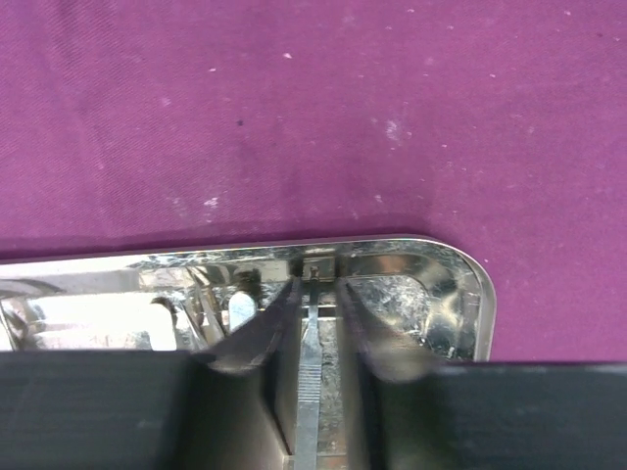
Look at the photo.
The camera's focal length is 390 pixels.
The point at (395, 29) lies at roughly 0.11 m from the camera.
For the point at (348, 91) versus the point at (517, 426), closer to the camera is the point at (517, 426).
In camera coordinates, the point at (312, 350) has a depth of 0.16 m.
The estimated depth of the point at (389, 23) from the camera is 0.11 m.
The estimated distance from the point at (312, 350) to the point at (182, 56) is 0.12 m.
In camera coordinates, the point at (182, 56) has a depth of 0.11 m.
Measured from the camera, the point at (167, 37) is 0.11 m away.
